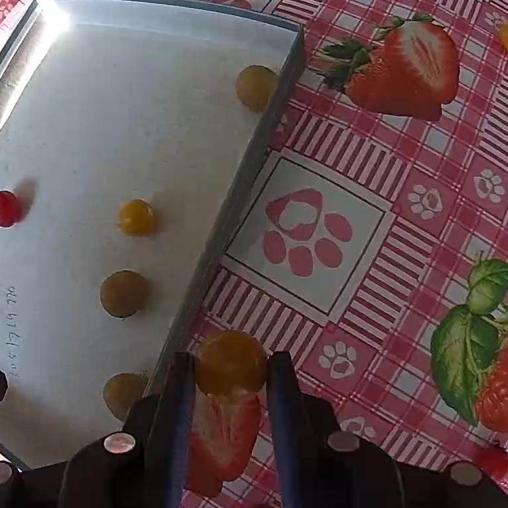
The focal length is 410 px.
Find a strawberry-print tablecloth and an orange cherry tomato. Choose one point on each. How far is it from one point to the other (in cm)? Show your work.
Strawberry-print tablecloth: at (372, 222), depth ≈ 20.2 cm
Orange cherry tomato: at (230, 362), depth ≈ 11.4 cm
Gap across the image ≈ 8.9 cm
Depth gap = 20.2 − 11.4 = 8.8 cm
Distance = √(gap across the image² + depth gap²) = √(8.9² + 8.8²) = 12.5 cm
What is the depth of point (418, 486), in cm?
7.0
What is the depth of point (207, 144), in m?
0.224
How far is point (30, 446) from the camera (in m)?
0.217
